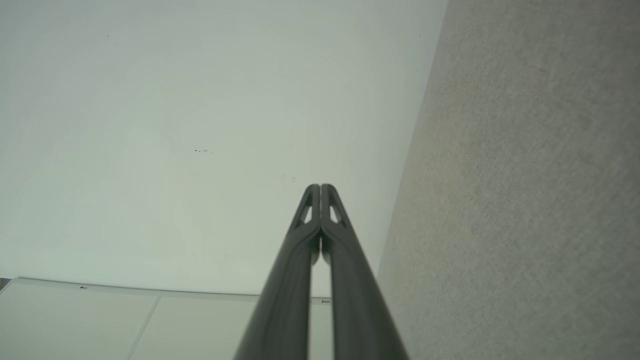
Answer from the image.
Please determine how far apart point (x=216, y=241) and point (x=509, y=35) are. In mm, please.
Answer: 855 millimeters.
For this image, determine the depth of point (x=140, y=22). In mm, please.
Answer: 484 millimeters.
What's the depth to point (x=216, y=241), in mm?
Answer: 805 millimeters.
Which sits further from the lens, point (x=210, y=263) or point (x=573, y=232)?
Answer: Point (x=210, y=263).
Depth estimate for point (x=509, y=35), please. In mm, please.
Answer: 160 millimeters.
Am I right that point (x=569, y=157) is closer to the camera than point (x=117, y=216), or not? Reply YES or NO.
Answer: YES.
